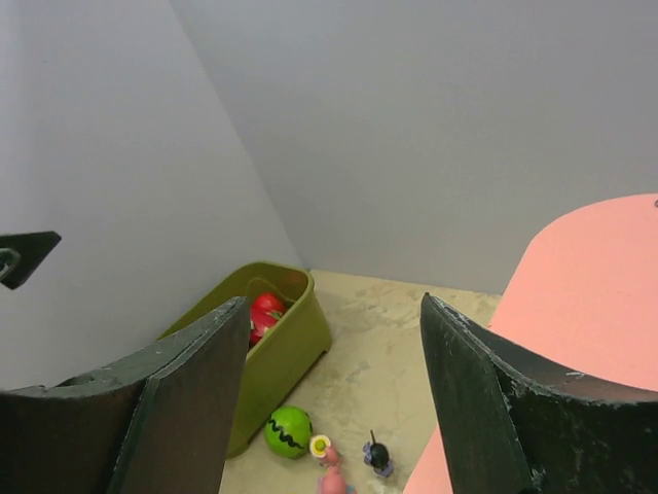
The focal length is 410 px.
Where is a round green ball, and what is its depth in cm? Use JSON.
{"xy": [289, 427], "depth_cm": 65.6}
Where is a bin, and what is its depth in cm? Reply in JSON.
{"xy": [289, 349], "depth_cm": 76.3}
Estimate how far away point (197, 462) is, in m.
0.095
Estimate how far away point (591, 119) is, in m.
0.530
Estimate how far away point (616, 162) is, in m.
0.545
